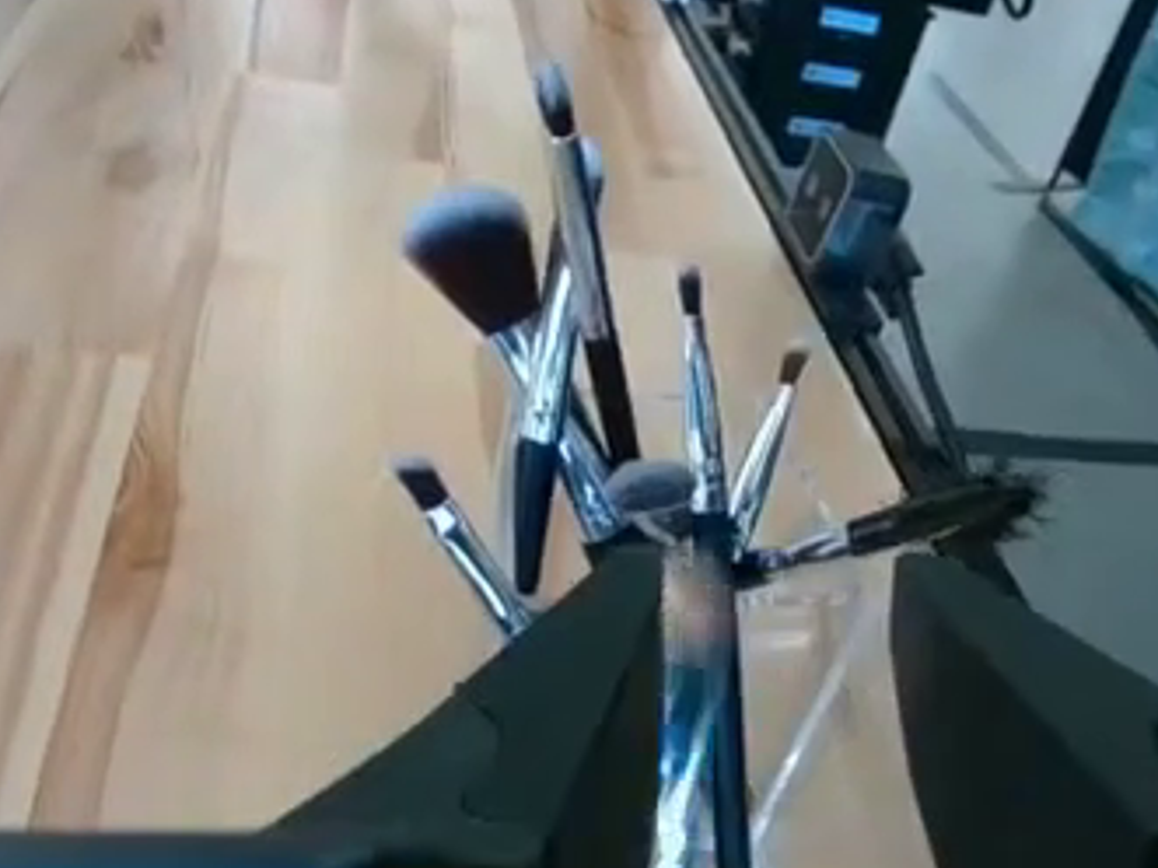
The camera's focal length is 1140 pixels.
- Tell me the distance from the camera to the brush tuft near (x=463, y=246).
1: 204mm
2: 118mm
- 1
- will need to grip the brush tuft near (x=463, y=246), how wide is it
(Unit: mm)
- 26mm
